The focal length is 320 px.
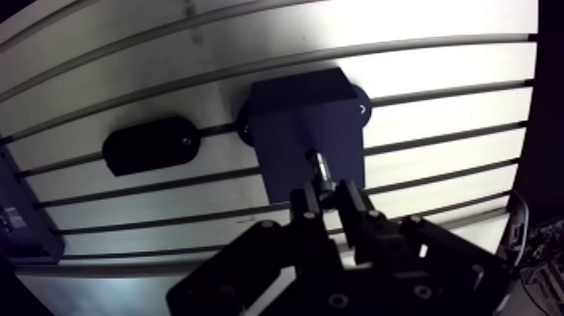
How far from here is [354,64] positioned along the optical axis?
255mm

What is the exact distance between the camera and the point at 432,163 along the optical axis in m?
0.31

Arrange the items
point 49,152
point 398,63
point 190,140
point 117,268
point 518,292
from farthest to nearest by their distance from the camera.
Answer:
point 518,292 > point 117,268 > point 49,152 > point 190,140 > point 398,63

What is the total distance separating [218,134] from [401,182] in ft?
0.65

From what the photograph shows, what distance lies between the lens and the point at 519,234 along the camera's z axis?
34.6 centimetres

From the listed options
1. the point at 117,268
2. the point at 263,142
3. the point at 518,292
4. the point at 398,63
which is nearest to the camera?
the point at 263,142

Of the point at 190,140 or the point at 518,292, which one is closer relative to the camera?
the point at 190,140

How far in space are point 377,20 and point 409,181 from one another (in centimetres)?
17.6

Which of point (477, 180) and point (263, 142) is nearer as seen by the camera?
point (263, 142)

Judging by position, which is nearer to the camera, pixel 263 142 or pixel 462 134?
pixel 263 142

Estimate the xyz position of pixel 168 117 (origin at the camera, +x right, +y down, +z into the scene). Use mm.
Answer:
(-93, -40, 282)

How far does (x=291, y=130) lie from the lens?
0.692 ft

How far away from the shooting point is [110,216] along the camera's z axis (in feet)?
1.15

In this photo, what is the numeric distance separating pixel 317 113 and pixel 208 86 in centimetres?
10.9

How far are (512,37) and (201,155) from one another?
1.101ft

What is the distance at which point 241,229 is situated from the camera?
35.6cm

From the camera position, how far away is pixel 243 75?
0.26 meters

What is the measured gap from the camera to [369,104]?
265 mm

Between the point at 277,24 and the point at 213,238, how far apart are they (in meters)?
0.24

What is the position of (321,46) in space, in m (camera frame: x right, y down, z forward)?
(0.042, -0.092, 0.247)

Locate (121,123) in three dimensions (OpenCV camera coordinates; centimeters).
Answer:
(-14.2, -3.7, 28.4)

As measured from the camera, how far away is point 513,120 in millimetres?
277

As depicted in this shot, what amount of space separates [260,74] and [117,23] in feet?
0.43
